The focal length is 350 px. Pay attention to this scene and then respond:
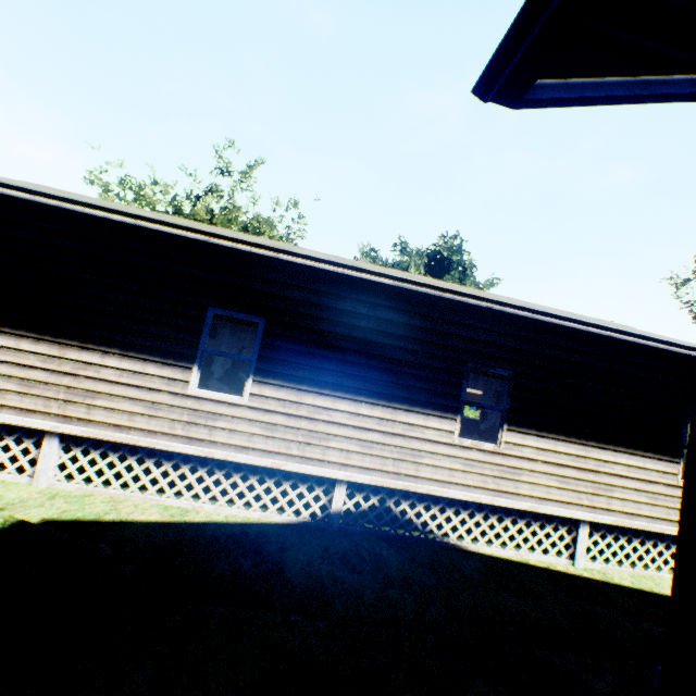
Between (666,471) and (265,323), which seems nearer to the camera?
(265,323)

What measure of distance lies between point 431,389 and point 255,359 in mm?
3392

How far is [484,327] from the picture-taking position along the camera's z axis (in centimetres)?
697

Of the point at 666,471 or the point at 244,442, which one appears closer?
the point at 244,442

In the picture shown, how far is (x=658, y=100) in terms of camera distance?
2.57m

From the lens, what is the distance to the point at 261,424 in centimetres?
631

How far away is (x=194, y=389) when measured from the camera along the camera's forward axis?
20.5ft

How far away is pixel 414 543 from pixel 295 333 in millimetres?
4525

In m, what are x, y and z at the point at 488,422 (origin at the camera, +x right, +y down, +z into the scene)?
(7.03, 3.72, 17.38)

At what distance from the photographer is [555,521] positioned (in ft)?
23.0

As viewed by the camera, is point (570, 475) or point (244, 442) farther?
point (570, 475)

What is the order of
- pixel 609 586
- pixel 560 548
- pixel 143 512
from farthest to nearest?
1. pixel 560 548
2. pixel 609 586
3. pixel 143 512

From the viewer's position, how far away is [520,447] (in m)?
6.92

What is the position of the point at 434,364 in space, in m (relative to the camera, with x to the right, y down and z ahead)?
(1.69, 0.33, 6.79)

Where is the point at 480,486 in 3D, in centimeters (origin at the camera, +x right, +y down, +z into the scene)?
(257, 270, 677)

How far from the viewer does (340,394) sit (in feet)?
21.4

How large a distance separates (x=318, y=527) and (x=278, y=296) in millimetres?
4313

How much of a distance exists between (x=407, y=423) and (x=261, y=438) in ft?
8.95

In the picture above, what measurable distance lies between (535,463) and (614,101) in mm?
6293

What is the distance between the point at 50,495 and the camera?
5.59m

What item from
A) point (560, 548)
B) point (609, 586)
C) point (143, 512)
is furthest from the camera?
point (560, 548)

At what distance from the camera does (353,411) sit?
6539 mm

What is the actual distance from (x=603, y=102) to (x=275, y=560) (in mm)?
6163
